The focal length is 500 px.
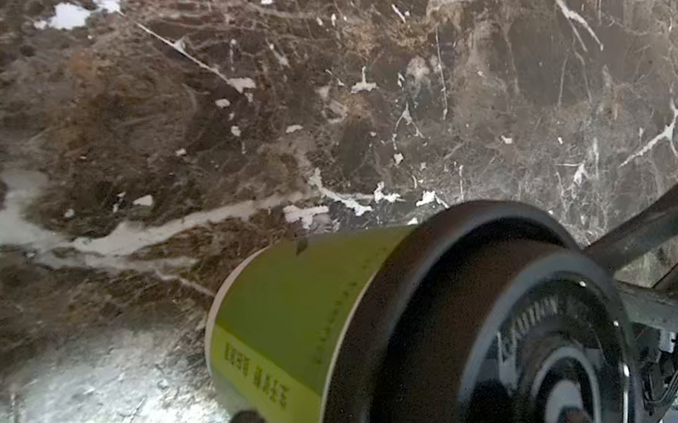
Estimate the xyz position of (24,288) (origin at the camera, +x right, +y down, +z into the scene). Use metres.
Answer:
(-0.088, 0.019, 0.158)

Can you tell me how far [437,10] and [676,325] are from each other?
0.567 ft

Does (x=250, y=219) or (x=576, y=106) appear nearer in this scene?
(x=250, y=219)

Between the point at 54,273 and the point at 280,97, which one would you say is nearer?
the point at 54,273

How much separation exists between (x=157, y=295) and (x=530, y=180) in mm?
215

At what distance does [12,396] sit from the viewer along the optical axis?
157 mm

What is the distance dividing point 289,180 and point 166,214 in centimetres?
4.7

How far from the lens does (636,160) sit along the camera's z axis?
1.225ft

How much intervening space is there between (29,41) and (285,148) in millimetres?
86

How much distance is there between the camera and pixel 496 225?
108mm

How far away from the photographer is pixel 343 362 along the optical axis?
93 mm

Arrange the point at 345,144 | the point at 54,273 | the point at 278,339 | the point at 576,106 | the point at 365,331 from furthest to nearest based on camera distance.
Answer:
the point at 576,106 → the point at 345,144 → the point at 54,273 → the point at 278,339 → the point at 365,331

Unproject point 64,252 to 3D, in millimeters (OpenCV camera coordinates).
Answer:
(-80, 10, 163)

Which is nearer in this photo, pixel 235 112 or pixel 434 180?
pixel 235 112

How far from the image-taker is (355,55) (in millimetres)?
219

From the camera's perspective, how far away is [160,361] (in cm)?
17.8

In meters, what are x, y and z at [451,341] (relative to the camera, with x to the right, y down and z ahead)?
(0.020, 0.021, 0.088)

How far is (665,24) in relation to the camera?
1.350 feet

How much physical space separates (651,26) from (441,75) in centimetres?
27.8

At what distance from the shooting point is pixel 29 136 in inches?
6.16

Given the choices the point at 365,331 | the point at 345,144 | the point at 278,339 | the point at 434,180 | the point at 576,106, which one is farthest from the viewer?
the point at 576,106

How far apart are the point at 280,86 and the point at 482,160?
0.409 ft

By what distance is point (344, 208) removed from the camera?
217 millimetres
